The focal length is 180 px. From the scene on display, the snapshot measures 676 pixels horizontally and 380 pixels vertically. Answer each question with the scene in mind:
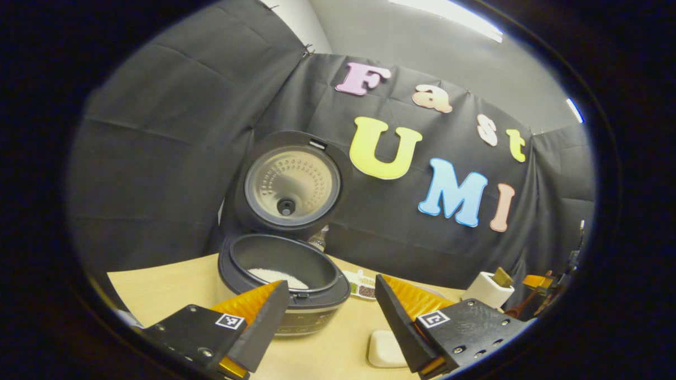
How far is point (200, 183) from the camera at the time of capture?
0.631m

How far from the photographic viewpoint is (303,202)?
0.451 m

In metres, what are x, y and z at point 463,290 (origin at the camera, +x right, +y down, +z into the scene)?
(0.701, 0.622, 0.643)

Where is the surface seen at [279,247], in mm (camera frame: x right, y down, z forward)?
(-144, 160, 400)

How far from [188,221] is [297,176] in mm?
640

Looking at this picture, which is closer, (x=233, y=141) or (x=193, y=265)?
(x=193, y=265)

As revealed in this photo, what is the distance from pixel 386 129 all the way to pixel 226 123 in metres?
0.850

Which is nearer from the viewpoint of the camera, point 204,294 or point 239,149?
point 204,294

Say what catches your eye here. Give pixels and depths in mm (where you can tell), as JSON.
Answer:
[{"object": "rice cooker", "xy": [316, 300], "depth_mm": 219}, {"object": "table", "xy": [163, 284]}]

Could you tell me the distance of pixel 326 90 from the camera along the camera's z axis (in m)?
0.967

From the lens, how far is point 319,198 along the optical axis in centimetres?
46.3

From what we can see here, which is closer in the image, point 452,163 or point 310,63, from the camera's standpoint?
point 452,163

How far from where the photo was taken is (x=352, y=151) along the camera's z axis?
90.8cm

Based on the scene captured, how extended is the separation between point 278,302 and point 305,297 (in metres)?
0.142

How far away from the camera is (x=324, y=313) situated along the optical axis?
218mm

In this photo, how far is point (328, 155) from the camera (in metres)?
0.390

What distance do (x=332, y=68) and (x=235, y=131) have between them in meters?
0.856

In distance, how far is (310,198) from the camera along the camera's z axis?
455mm
